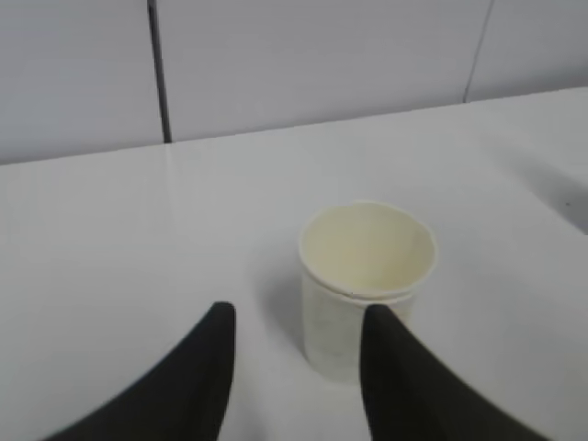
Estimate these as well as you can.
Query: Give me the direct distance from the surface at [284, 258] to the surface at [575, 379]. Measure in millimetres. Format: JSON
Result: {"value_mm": 197}
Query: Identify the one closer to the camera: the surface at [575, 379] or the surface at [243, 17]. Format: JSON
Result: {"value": "surface at [575, 379]"}
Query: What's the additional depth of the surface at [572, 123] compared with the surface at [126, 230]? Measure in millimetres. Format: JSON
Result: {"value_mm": 189}
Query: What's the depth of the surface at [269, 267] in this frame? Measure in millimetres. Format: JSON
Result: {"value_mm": 333}
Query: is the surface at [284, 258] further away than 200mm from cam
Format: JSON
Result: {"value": true}
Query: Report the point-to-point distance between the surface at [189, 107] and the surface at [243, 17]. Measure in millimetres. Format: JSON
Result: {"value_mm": 105}
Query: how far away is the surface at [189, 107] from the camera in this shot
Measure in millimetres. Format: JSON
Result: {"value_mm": 474}
